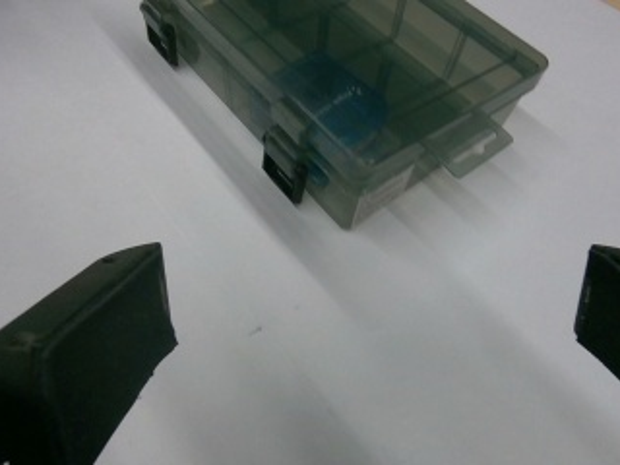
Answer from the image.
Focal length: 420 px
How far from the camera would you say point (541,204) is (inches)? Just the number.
8.5

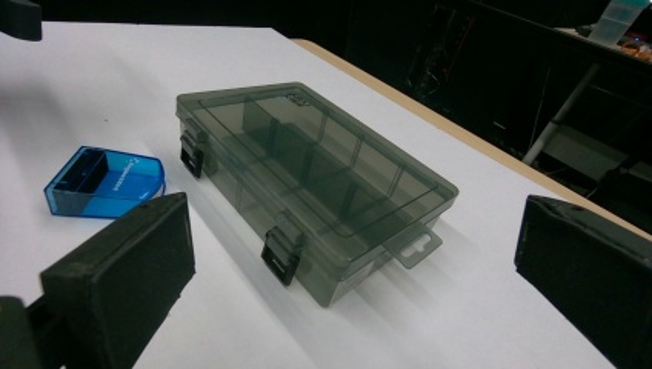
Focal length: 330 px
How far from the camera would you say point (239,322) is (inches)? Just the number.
7.2

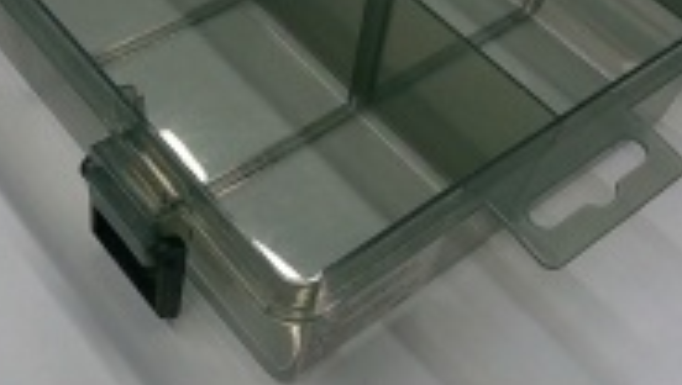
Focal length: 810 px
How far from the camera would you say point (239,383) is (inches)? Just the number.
6.2

